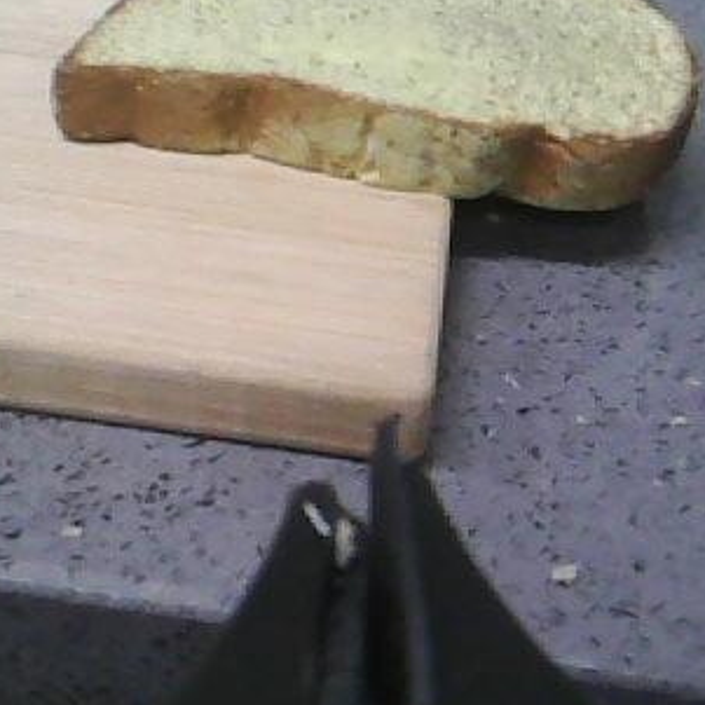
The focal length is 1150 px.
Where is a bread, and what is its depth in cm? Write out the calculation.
Location: (392, 62)
Endpoints: (104, 17), (694, 108)
Apparent size = sqrt((694 - 104)**2 + (108 - 17)**2) = 597 px
True size ~ 14.2 cm
Distance from the camera = focal length * true size / apparent size = 1150 * 14.2 / 597 = 27.4 cm
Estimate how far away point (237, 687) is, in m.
0.077
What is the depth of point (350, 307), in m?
0.217
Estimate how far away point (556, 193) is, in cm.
25.7
